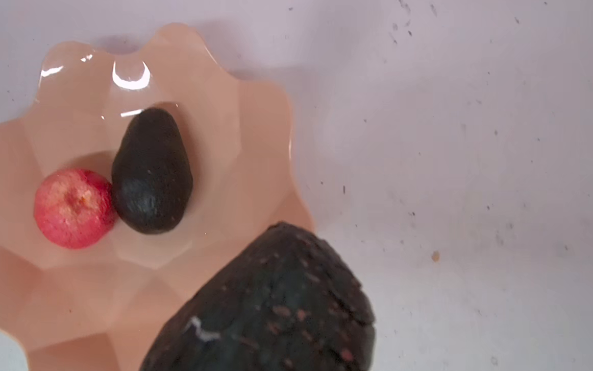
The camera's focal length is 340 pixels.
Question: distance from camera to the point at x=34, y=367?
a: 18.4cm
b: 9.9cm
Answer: a: 18.4cm

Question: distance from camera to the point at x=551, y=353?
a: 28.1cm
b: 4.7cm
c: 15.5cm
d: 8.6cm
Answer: a: 28.1cm

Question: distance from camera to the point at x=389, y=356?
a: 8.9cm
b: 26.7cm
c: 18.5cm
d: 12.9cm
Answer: b: 26.7cm

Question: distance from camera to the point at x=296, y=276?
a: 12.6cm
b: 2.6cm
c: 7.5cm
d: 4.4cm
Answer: c: 7.5cm

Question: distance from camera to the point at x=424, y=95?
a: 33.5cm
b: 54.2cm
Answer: a: 33.5cm

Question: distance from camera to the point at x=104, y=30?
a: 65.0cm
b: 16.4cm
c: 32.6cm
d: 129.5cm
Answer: c: 32.6cm

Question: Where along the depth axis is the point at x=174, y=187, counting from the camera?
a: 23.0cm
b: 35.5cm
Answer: a: 23.0cm

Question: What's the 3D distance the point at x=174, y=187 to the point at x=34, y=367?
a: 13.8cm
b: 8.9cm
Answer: a: 13.8cm

